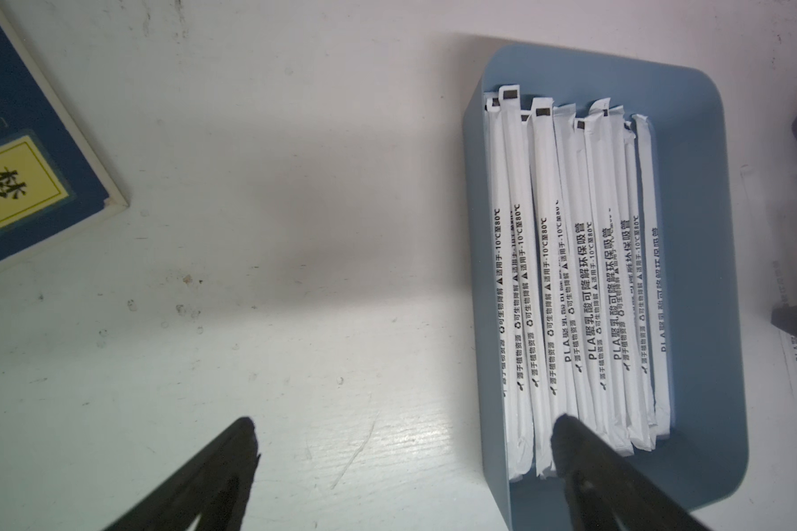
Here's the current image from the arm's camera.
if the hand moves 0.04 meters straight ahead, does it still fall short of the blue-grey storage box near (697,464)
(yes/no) Yes.
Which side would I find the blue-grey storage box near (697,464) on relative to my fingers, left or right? To line up with the blue-grey storage box near (697,464), the gripper must shift right.
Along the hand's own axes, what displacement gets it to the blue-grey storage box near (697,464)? The fingertips will meet the blue-grey storage box near (697,464) after a gripper-frame move of 0.208 meters to the right, 0.133 meters down and 0.070 meters forward.
